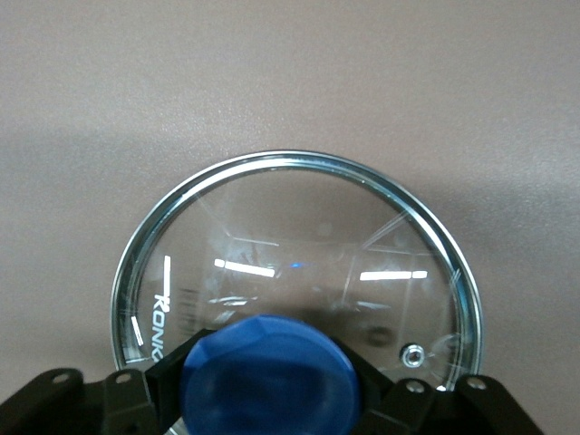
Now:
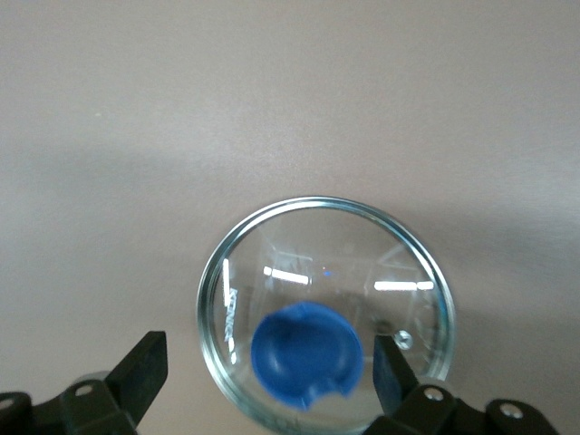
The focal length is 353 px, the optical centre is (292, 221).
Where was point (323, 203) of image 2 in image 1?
[292, 161]
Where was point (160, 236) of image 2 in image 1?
[51, 223]
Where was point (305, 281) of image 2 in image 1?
[267, 276]
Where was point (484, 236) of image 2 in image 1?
[521, 201]
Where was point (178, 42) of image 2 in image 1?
out of view
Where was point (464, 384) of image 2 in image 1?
hidden
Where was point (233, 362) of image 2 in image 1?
hidden
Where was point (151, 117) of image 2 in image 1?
[20, 39]
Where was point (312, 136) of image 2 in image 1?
[267, 61]
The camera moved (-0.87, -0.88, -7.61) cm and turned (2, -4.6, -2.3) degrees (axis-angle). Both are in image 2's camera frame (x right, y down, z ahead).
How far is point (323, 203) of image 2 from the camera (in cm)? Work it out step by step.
Same point in image 1: (292, 161)
Lens distortion: small
Corrected for the turn = (292, 161) rotated by (-2, 4.6, 2.3) degrees = (322, 174)
Shift in y = 174 - 203 = -29 px
Pixels from centre = 174 - 221 = -47 px
Depth = (focal length * move down - pixels from centre * move ahead) / shift = (353 * (-0.88) - (-47) * (-7.61)) / (-29) = (-310.64 - 357.67) / (-29) = -668.31 / (-29) = 23.0 cm
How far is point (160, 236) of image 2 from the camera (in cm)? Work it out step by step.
Same point in image 1: (51, 223)
Lens distortion: small
Corrected for the turn = (51, 223) rotated by (-2, 4.6, 2.3) degrees = (90, 226)
Shift in x = 90 - 160 = -70 px
Pixels from centre = 90 - 292 = -202 px
Depth = (focal length * move right - pixels from centre * move ahead) / shift = (353 * (-0.87) - (-202) * (-7.61)) / (-70) = (-307.11 - 1537.22) / (-70) = -1844.33 / (-70) = 26.3 cm
